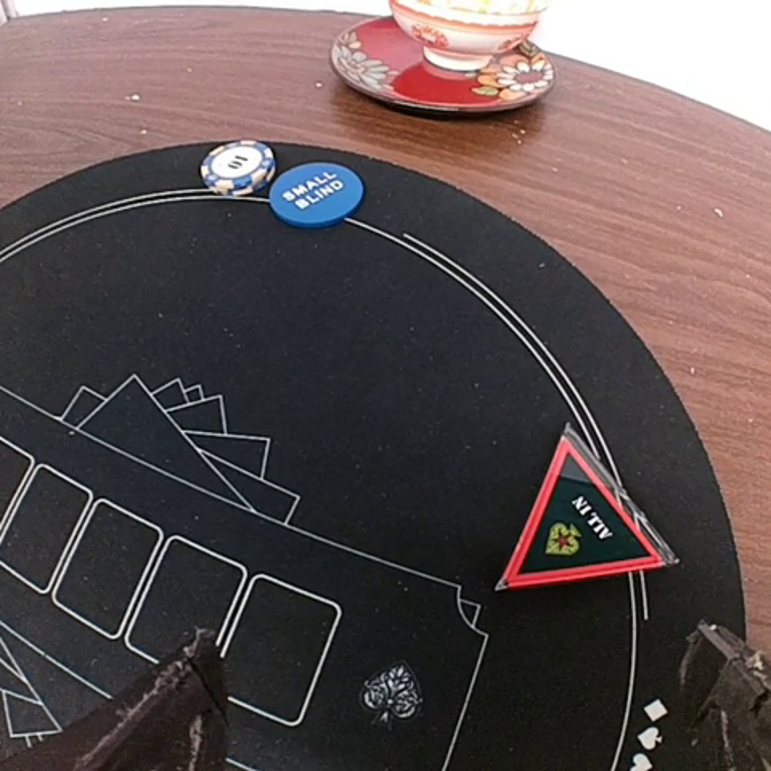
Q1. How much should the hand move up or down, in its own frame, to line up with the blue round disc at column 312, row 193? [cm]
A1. Move 7.0 cm up.

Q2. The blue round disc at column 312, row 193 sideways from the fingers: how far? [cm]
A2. I'd say 7.4 cm left.

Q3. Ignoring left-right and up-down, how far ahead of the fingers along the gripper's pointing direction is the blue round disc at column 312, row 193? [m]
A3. Approximately 0.217 m.

